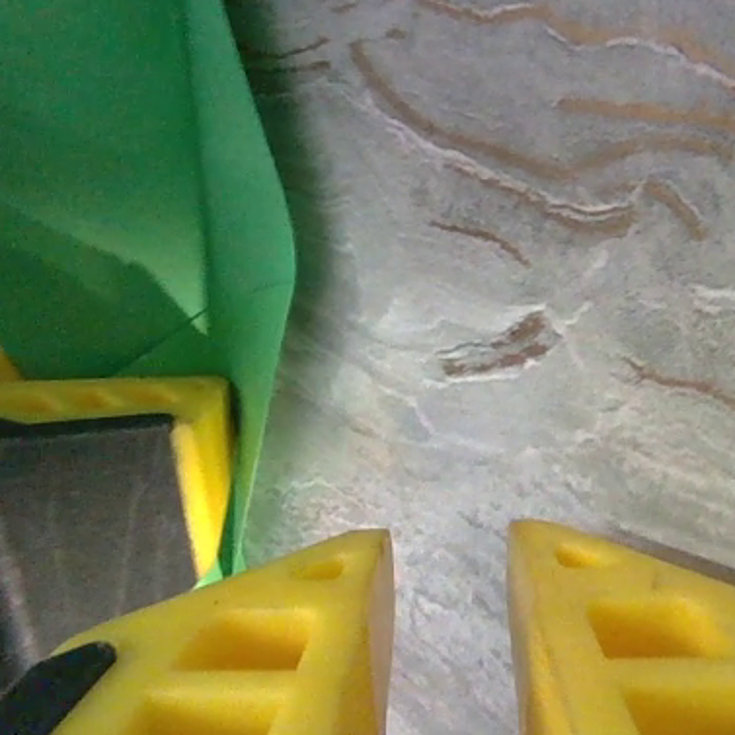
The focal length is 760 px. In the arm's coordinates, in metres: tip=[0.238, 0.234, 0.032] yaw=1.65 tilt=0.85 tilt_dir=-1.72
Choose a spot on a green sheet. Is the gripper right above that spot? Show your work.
Green sheet: at (39, 92)
Where the gripper would land: (553, 501)
Gap right in the image: about -0.096 m
Gap up in the image: about 0.056 m
Image right, in the arm's axes = (cos(yaw), sin(yaw)) = (cos(1.65), sin(1.65)) = (-0.079, 0.997)
Image up, in the arm's axes = (-sin(yaw), cos(yaw)) = (-0.997, -0.079)
Move = gap right * image right + gap up * image up = -0.096 * (-0.079, 0.997) + 0.056 * (-0.997, -0.079) = (-0.048, -0.100) m
Target = tip + move = (0.238, 0.234) + (-0.048, -0.100) = (0.190, 0.134) m
Distance to move = sqrt((-0.048)^2 + (-0.100)^2) = 0.111 m
Lined up (within 0.02 m)? 0.111 >= 0.02, so no
